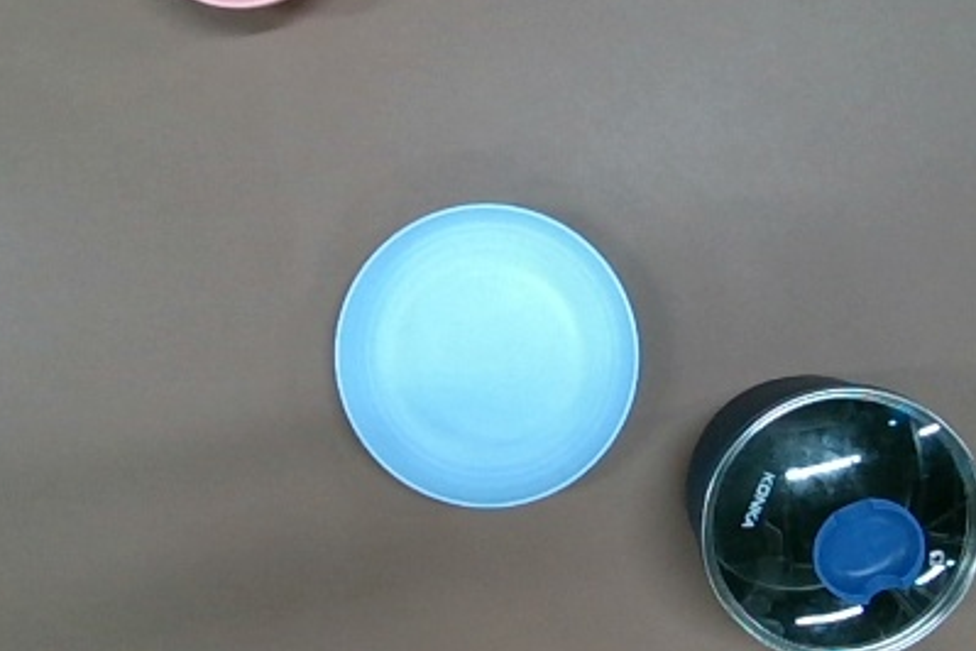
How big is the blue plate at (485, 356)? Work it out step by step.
Physical size ≈ 20.2 cm
Opposite edges: (488, 204), (488, 507)
Size in the image = 507 − 204 = 303 px
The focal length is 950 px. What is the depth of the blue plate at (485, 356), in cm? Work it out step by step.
Distance = focal length × physical size ÷ size in the image = 950 × 20.2 ÷ 303 = 63.3 cm
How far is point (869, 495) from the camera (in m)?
0.544
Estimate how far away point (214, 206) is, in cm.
63.4
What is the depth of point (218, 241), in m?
0.637
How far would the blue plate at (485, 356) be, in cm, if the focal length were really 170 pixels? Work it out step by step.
Distance = focal length × physical size ÷ size in the image = 170 × 20.2 ÷ 303 = 11.3 cm
